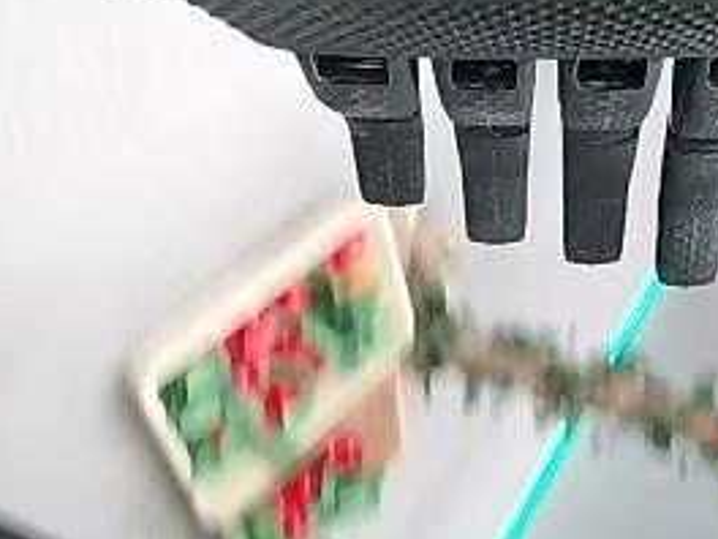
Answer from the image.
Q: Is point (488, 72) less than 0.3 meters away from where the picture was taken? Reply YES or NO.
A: YES.
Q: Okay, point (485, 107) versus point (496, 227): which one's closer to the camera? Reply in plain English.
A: Of point (496, 227) and point (485, 107), the one nearer the lens is point (485, 107).
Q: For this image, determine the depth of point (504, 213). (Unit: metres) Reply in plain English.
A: The distance between the lens and point (504, 213) is 0.178 meters.
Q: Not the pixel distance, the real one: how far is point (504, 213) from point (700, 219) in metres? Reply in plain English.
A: Point (504, 213) and point (700, 219) sit about 0.048 meters from each other.
